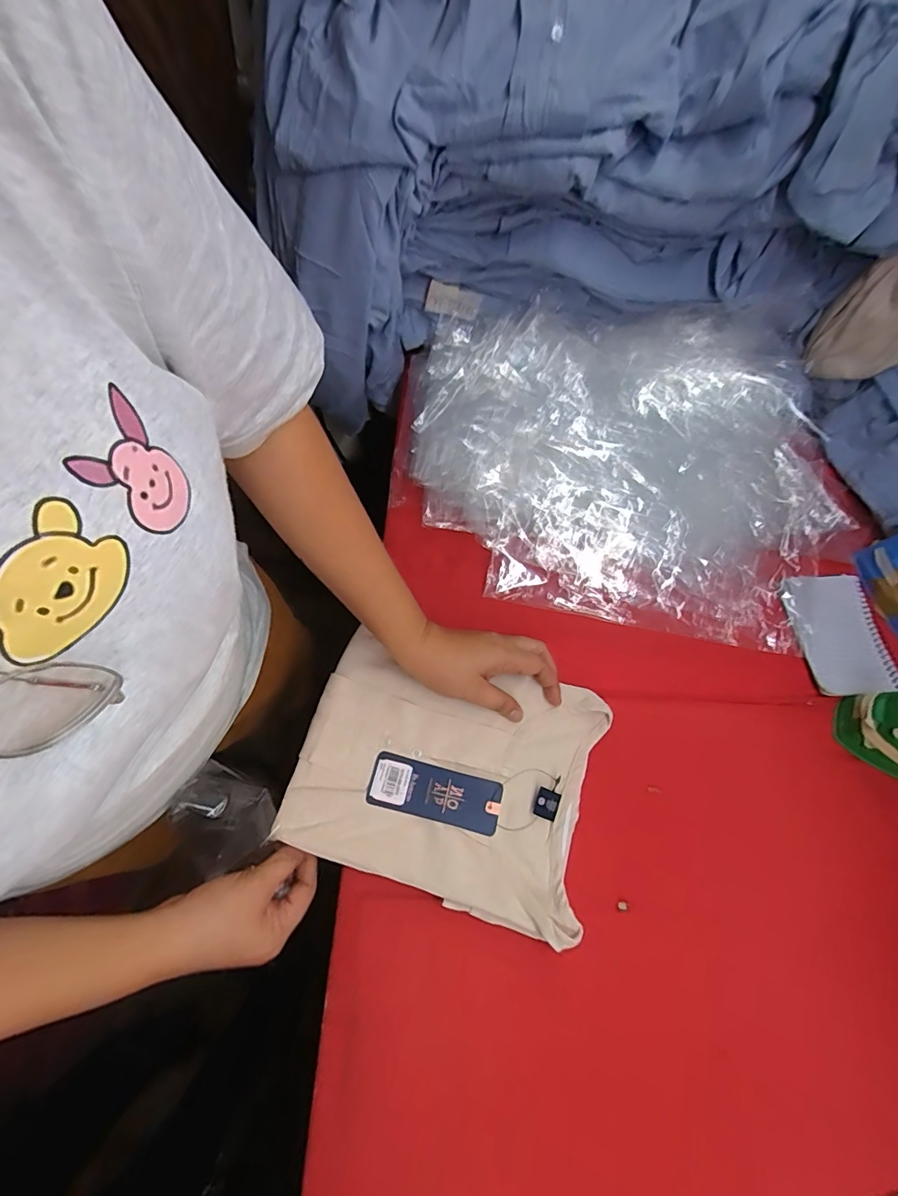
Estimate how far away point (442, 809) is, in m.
0.432
